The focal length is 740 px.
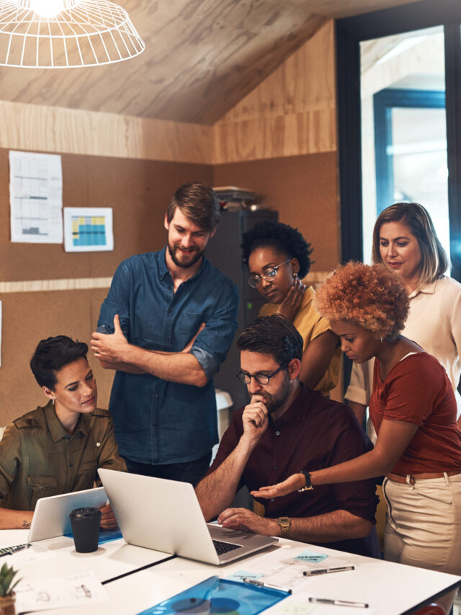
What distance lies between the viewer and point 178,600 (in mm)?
1641

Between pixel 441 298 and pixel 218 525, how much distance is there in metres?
1.20

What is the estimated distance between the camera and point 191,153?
429 centimetres

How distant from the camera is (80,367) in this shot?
98.0 inches

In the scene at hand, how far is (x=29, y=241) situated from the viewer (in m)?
3.41

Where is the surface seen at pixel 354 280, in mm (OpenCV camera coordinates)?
(350, -75, 2100)

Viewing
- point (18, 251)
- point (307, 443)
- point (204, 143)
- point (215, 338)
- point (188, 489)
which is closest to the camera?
point (188, 489)

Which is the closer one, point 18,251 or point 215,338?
point 215,338

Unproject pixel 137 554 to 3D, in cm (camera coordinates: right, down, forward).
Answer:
(-24, 65, 195)

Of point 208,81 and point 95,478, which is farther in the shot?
point 208,81

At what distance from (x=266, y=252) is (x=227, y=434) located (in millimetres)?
758

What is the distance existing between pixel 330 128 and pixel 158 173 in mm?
951

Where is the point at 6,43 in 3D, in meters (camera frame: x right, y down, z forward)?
(-0.90, -1.06, 2.99)

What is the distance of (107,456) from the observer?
8.06 ft

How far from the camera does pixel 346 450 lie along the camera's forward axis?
7.23 ft

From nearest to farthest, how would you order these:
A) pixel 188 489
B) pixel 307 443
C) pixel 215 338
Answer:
pixel 188 489 < pixel 307 443 < pixel 215 338

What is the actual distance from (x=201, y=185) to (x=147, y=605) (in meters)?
1.62

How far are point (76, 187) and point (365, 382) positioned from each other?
1705 millimetres

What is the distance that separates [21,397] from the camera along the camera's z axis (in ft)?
11.1

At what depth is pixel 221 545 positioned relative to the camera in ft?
6.45

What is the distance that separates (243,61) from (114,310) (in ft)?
5.79

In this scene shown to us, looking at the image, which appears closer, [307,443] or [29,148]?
[307,443]

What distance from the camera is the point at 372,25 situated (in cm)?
384
